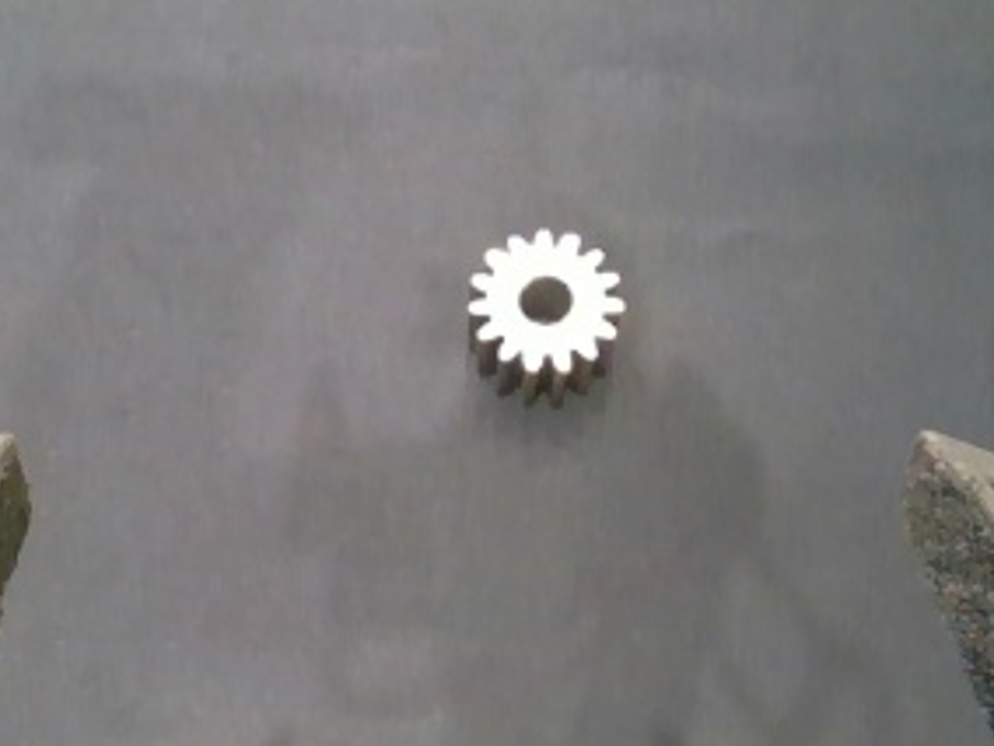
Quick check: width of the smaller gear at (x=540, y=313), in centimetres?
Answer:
3.9 centimetres
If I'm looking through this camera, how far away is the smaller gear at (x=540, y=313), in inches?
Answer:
12.6 inches
